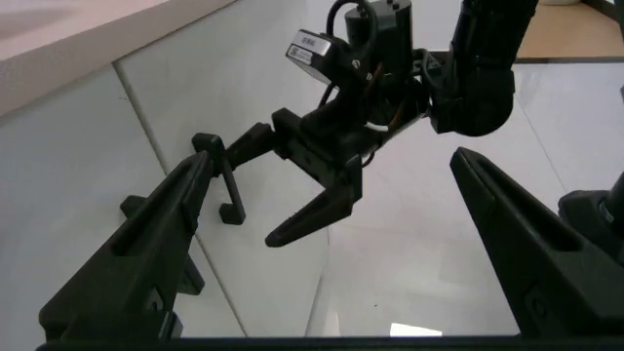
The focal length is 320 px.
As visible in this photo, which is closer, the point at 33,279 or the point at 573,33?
the point at 33,279

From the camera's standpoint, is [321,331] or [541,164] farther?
[541,164]

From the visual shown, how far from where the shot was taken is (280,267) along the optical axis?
52.6 centimetres

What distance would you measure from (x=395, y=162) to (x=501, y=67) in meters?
0.955

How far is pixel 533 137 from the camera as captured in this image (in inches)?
48.86

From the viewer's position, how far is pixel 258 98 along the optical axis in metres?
0.405

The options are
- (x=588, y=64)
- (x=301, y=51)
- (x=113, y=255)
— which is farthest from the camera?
(x=588, y=64)

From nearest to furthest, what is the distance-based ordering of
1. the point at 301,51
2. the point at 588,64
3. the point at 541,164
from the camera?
the point at 301,51 → the point at 541,164 → the point at 588,64

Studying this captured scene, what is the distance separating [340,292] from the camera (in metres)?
0.869

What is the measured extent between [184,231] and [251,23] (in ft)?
1.087

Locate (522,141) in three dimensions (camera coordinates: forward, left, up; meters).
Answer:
(1.229, -0.832, 0.148)

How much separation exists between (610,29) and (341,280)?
240.5cm

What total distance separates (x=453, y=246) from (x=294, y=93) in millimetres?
692

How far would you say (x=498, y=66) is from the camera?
283 millimetres

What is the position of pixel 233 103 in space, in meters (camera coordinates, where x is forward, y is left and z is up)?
(0.346, 0.083, 0.083)

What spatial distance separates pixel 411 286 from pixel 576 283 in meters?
0.857

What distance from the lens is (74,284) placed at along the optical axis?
72 millimetres

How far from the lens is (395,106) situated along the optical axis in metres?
0.295

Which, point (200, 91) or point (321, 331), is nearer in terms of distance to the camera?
point (200, 91)

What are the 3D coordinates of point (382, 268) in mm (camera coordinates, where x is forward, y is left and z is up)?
(906, -208, -254)

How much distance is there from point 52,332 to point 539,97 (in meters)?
1.829

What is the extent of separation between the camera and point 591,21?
2085 mm

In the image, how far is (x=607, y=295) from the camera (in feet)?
0.223
